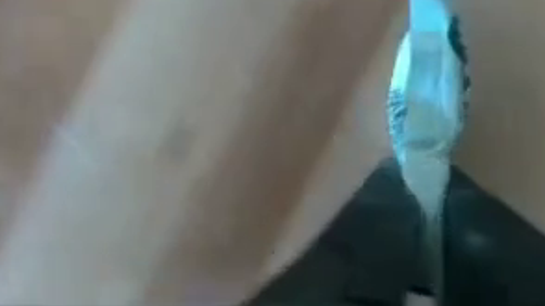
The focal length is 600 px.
| sensor-to-point x=521, y=134 distance (m) | 0.104 |
| depth of point x=442, y=195 (m) | 0.089 |
| point-to-point distance point x=110, y=0–point x=442, y=195 (m) | 0.066 |
| point x=466, y=12 ↔ point x=375, y=117 distance (m) | 0.025 |
| camera depth of point x=215, y=201 (m) | 0.110 |
| point x=110, y=0 distance from lens (m) | 0.109 |
| est. distance point x=215, y=201 to point x=521, y=134 (m) | 0.056 |
| depth to point x=466, y=12 (m) | 0.103 |
